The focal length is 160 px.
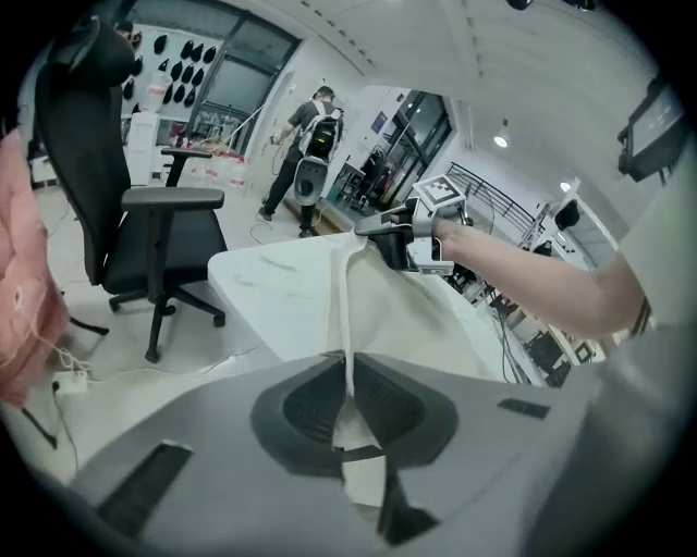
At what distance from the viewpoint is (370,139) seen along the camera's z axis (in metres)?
2.96

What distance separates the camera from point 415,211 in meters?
0.23

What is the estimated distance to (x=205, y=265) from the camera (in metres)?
0.46

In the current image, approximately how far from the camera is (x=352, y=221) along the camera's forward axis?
8.580 feet

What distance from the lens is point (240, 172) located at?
5.580ft

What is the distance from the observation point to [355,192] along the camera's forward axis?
3618mm

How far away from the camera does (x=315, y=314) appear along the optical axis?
0.593 feet

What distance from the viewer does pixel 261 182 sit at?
2011 millimetres

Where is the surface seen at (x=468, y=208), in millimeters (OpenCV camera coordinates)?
(4848, -2680, 5460)

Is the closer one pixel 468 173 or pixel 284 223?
pixel 284 223

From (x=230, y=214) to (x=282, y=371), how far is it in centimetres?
202.9

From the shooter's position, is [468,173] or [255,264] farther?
[468,173]

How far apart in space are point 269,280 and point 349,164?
3462 millimetres

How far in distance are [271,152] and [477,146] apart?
771.5 centimetres

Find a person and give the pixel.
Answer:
(300, 144)

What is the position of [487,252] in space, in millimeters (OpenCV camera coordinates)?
(211, -34, 205)

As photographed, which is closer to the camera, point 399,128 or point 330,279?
point 330,279

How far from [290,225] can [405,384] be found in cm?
216.5
